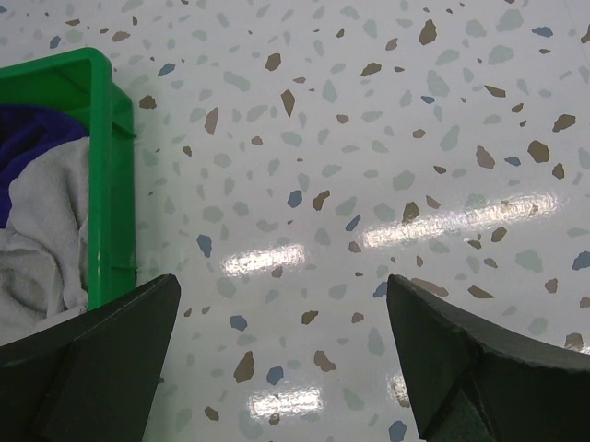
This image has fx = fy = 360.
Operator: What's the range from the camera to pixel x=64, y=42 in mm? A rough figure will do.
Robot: 387 mm
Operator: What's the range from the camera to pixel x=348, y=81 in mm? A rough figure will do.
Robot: 319 mm
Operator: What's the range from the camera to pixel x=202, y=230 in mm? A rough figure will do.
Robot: 319 mm
